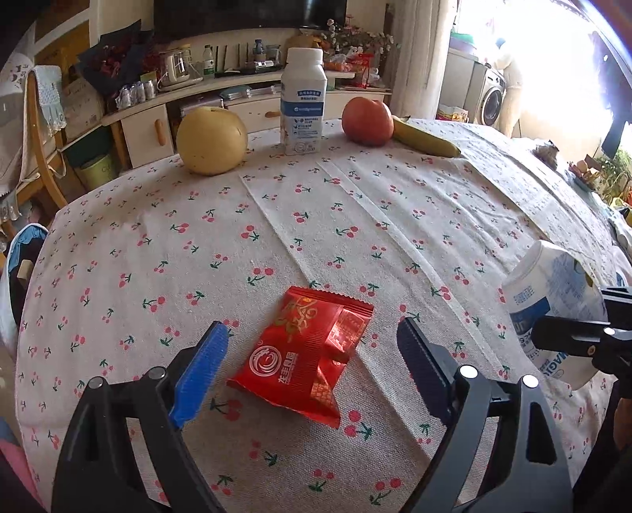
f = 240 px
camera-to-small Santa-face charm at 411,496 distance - can't see any small Santa-face charm
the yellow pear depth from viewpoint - 20.5 cm
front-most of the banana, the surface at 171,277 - the surface at 171,277
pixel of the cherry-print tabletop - 395,221
